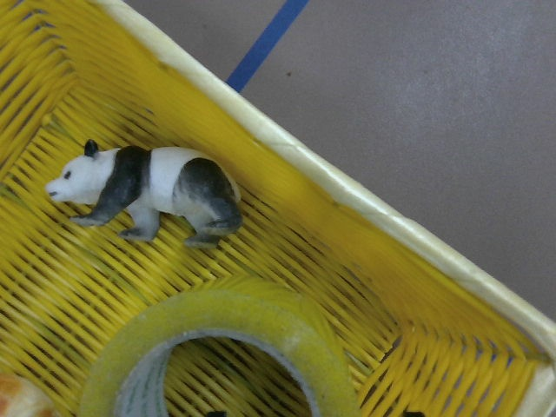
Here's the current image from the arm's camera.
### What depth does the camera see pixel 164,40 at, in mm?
152 millimetres

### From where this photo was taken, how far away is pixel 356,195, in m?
0.144 metres

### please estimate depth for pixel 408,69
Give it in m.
0.219 metres

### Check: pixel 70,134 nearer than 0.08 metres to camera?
no

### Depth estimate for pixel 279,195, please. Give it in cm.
18.2 centimetres

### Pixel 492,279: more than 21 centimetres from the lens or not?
no

